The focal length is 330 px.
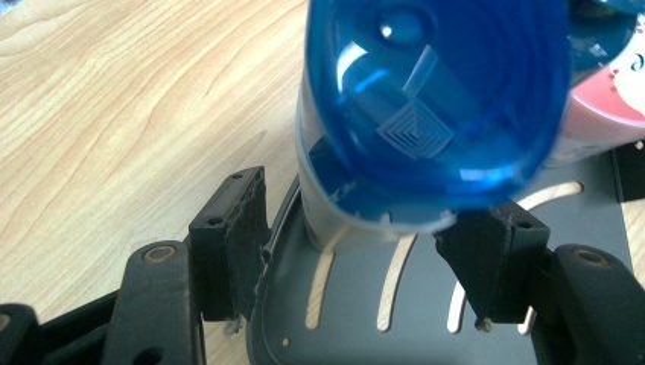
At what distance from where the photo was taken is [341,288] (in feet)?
0.63

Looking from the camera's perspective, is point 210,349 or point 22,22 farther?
point 22,22

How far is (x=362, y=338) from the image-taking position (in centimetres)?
18.6

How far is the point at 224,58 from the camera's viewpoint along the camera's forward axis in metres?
0.22

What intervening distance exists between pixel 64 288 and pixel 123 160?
0.08m

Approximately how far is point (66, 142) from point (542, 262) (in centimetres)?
25.5

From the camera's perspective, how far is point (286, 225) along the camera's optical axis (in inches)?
7.73

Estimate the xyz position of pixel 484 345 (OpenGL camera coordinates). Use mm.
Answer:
(92, -93, -187)

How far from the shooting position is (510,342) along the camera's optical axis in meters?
0.19

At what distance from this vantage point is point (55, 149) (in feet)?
0.68

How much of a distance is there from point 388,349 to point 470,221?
0.13m

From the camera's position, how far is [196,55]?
0.735ft

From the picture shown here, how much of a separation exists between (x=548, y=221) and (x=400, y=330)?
114 millimetres

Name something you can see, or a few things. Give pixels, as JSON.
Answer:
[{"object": "blue-capped bottle", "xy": [432, 114]}]

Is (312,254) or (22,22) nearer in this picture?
(312,254)

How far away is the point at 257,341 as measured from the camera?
0.18 metres

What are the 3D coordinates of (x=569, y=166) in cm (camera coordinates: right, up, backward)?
(16.0, 1.1, -21.2)

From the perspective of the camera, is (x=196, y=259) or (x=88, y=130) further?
(x=88, y=130)
